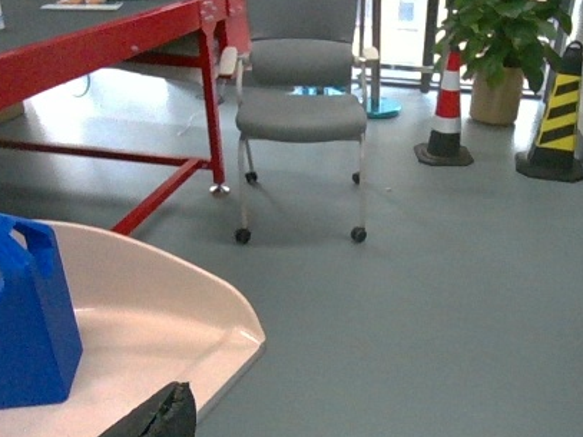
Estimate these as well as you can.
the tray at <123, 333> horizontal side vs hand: left
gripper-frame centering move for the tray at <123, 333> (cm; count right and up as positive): (-15.1, -11.5)
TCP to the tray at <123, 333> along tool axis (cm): 17.8
